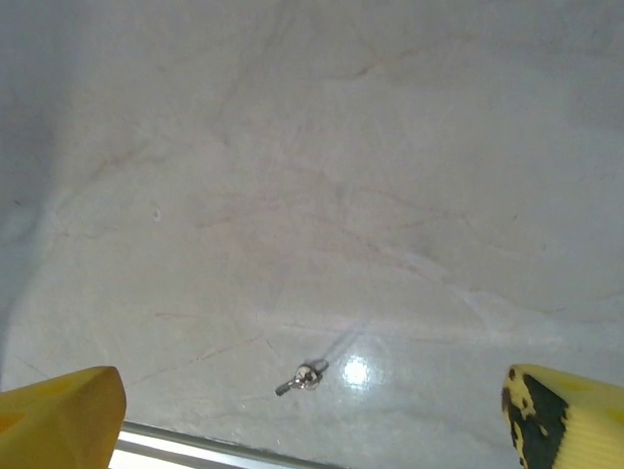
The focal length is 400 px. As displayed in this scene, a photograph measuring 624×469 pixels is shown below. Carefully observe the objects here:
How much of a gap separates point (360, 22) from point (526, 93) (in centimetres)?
8.7

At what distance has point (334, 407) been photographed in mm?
244

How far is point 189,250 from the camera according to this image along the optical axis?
26.1 centimetres

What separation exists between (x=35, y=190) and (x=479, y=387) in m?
0.34

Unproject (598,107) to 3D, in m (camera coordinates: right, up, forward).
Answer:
(0.125, 0.055, 0.174)

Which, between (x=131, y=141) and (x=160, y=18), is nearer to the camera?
(x=160, y=18)

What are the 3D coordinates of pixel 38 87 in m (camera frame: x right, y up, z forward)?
(-0.196, 0.105, 0.280)

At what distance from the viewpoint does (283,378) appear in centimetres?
25.3

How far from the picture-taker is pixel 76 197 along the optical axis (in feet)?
0.94

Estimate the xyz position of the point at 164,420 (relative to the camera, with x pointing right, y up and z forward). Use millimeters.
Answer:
(-111, -141, 295)

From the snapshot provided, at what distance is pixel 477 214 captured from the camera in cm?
19.8

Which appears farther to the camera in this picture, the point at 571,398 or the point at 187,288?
the point at 187,288

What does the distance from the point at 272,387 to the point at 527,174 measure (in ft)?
0.63

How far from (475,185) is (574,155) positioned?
0.04 meters

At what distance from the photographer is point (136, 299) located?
0.28 metres

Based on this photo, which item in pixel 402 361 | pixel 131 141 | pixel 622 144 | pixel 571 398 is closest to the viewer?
pixel 571 398

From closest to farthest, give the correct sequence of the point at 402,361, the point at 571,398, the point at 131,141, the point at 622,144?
the point at 571,398 < the point at 622,144 < the point at 402,361 < the point at 131,141

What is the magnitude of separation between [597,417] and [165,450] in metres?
0.31

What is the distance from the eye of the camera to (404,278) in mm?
216

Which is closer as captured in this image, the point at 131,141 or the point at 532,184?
the point at 532,184

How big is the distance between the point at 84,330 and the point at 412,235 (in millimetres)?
263

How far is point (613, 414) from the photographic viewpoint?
68mm

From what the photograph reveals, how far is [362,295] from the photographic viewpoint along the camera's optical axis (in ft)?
0.74
